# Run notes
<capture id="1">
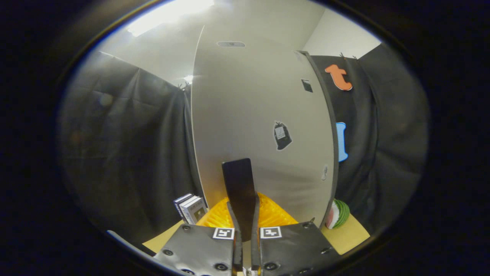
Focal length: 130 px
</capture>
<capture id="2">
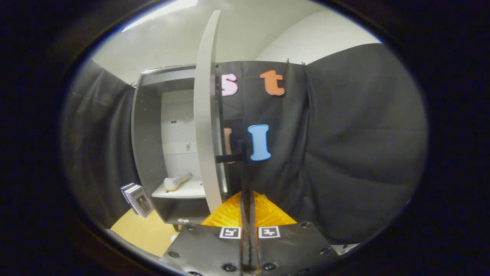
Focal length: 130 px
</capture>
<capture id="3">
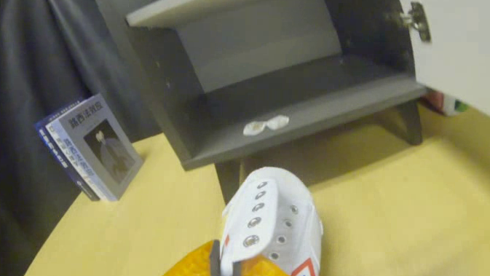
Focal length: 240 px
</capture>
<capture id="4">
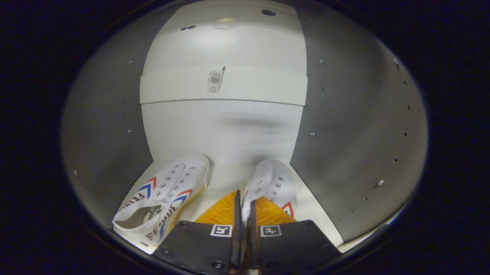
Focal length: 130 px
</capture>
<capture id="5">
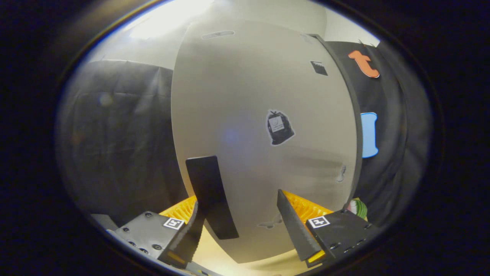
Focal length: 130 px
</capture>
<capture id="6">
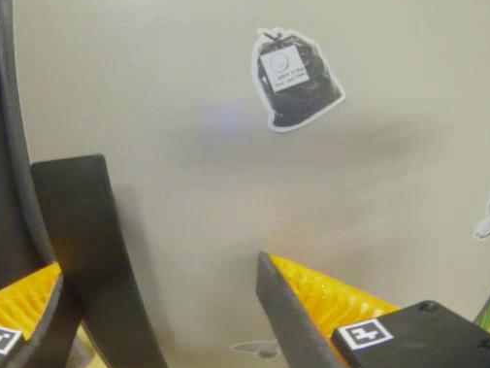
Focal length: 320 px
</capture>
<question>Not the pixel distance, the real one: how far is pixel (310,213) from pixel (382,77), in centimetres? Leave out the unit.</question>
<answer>9.5</answer>
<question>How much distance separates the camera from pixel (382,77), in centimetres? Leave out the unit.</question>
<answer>16.0</answer>
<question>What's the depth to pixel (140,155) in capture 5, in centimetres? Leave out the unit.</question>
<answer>51.5</answer>
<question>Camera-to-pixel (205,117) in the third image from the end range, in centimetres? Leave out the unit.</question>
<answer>21.7</answer>
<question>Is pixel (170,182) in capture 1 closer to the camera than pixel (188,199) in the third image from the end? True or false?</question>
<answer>false</answer>
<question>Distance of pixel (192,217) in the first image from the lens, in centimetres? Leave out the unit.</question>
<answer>51.1</answer>
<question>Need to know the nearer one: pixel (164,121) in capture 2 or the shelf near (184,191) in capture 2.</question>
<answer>shelf near (184,191) in capture 2</answer>
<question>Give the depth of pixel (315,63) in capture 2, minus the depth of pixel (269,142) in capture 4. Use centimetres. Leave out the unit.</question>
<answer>52.0</answer>
